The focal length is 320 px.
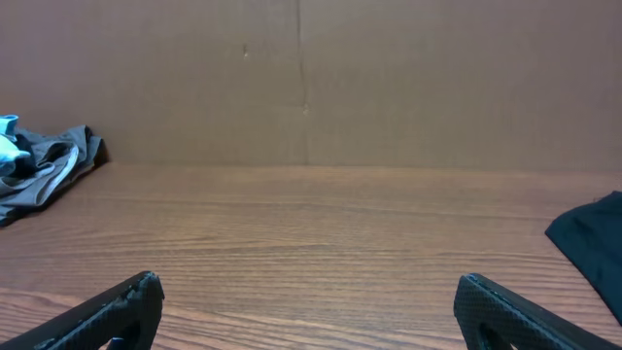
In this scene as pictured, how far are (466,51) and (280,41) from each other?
313 millimetres

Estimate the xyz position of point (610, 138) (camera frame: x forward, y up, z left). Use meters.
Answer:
(0.541, 0.061, -0.523)

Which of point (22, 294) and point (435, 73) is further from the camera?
point (435, 73)

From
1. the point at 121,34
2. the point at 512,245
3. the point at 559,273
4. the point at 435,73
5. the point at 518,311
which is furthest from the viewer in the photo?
the point at 121,34

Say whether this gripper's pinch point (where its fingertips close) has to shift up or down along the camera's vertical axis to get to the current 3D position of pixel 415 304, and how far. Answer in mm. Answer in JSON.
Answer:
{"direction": "down", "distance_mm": 99}

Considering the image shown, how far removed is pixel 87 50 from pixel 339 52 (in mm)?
490

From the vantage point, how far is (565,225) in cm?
41.7

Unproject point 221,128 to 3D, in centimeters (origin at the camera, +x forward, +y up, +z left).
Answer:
(64.3, 9.1, 17.8)

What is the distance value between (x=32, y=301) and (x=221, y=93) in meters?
0.420

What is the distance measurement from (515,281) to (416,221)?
14.2cm

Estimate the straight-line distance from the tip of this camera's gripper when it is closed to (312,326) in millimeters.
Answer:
237

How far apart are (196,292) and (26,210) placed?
39.5 cm

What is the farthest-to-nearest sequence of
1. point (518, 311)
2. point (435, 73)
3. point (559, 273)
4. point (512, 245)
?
point (435, 73), point (512, 245), point (559, 273), point (518, 311)

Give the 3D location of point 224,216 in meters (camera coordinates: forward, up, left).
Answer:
(0.493, -0.067, 0.130)

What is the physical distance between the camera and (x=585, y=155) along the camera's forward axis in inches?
21.98

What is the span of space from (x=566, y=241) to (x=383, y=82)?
1.158 feet

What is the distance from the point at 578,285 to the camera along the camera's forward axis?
32.9 cm

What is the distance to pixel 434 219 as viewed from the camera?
45.6cm

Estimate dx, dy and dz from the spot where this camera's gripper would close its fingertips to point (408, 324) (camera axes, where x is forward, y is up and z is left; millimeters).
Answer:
(204, -109, -96)

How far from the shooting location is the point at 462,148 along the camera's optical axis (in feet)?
1.926

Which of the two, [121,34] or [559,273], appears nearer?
[559,273]

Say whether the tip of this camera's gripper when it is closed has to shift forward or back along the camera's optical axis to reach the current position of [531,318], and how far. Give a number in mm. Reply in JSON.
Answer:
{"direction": "back", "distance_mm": 30}

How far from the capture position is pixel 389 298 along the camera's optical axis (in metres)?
0.328

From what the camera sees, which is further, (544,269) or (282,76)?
(282,76)

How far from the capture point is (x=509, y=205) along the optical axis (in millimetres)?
478

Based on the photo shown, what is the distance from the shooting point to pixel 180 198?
551 millimetres

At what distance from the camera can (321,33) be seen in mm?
538
